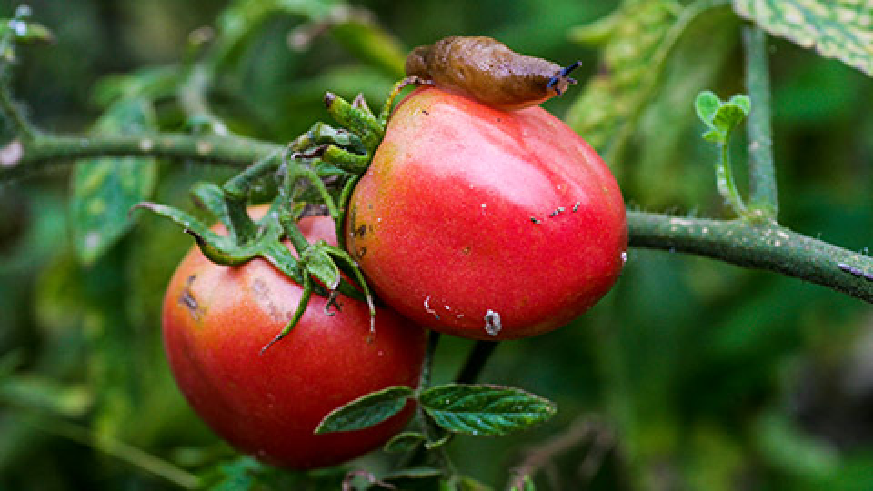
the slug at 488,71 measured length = 4 centimetres
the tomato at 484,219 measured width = 6 centimetres
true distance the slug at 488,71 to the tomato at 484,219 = 3 centimetres
